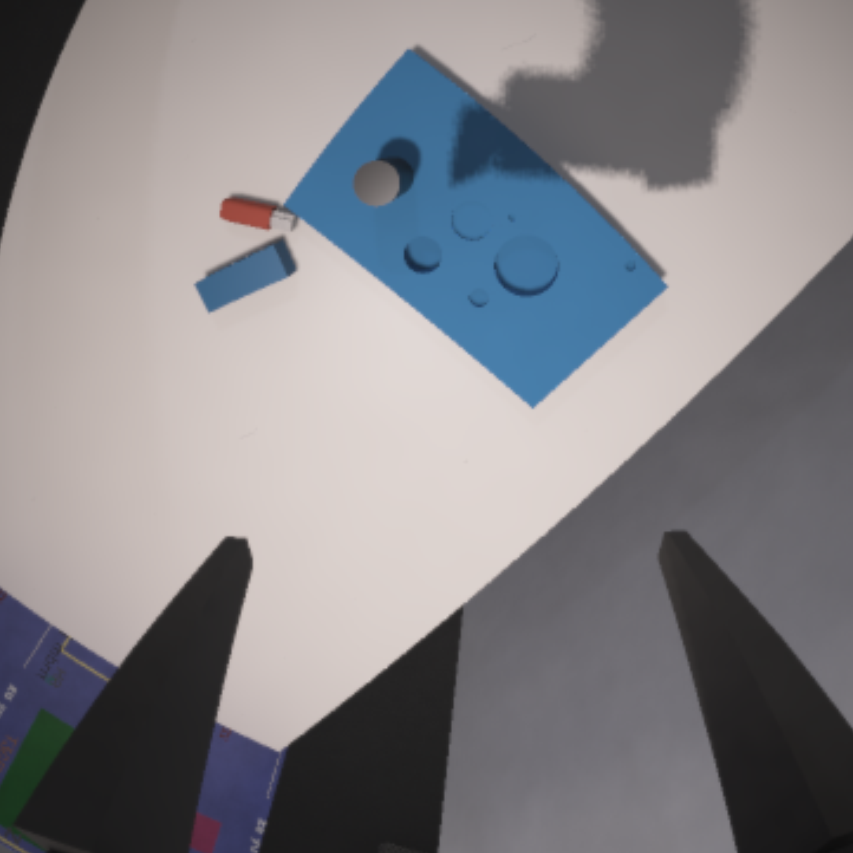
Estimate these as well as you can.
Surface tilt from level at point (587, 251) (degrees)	0 deg
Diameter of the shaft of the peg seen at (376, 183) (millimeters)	25mm
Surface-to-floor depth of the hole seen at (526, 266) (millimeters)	10mm
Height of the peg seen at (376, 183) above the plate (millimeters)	45mm
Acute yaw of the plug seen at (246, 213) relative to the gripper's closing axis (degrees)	17 deg
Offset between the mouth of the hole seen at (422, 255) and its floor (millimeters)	11mm
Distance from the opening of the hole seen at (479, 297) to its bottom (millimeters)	4mm
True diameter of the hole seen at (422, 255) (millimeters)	24mm
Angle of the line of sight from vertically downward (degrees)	31 deg
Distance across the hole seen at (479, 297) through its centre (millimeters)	12mm
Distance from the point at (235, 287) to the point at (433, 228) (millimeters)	140mm
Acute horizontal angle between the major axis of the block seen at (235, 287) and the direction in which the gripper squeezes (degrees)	19 deg
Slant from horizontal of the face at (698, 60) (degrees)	0 deg
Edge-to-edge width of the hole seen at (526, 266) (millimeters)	39mm
